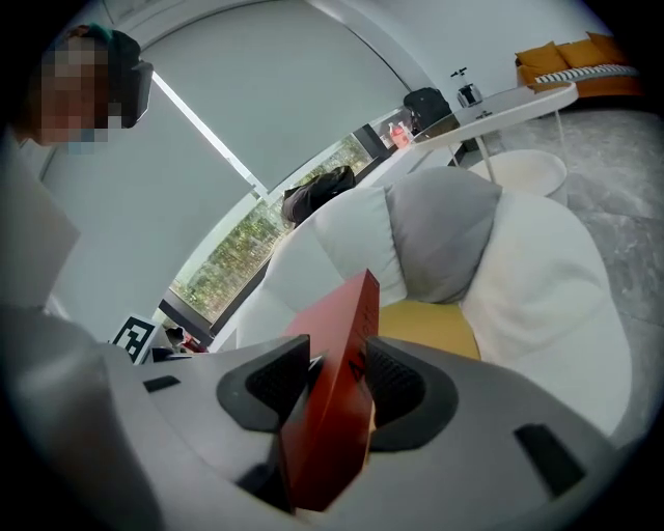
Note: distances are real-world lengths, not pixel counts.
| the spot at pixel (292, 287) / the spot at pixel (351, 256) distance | 20.1cm |
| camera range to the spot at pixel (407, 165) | 76.0cm |
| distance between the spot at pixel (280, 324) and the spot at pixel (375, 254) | 33.5cm |
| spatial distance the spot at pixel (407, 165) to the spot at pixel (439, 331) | 86.3cm |
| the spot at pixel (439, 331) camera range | 24.7cm |
